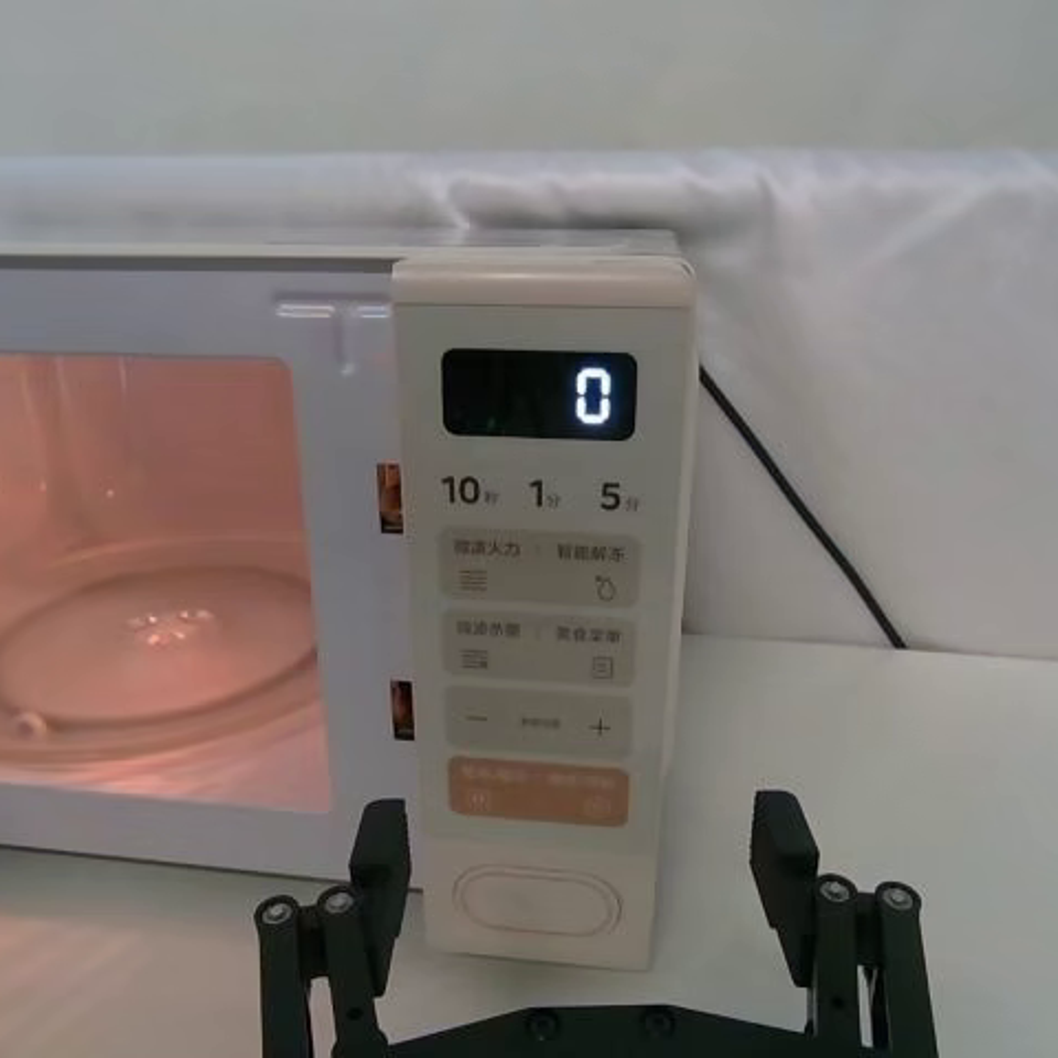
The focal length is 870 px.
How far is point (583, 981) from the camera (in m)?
0.316
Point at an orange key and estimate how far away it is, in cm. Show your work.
Pixel: (543, 787)
Opposite edges: (449, 784), (629, 798)
Apparent size = √((629 - 449)² + (798 - 784)²) = 181 px
True size ≈ 5.7 cm
Depth = focal length · true size / apparent size = 870 · 5.7 / 181 = 27.4 cm
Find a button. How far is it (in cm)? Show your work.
Pixel: (543, 907)
Opposite edges: (452, 893), (619, 908)
Apparent size = √((619 - 452)² + (908 - 893)²) = 168 px
True size ≈ 5.7 cm
Depth = focal length · true size / apparent size = 870 · 5.7 / 168 = 29.5 cm
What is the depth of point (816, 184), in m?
0.454
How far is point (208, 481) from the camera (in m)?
0.568
